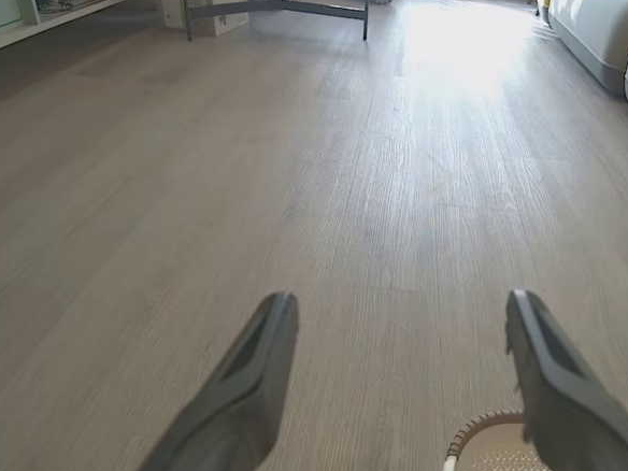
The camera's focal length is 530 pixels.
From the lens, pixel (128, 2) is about 8.5 feet away.
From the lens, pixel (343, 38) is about 7.8 feet away.
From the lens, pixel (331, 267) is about 3.1 feet away.
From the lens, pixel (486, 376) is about 2.3 feet away.
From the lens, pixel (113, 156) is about 4.3 feet away.
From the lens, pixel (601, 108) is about 5.5 feet away.
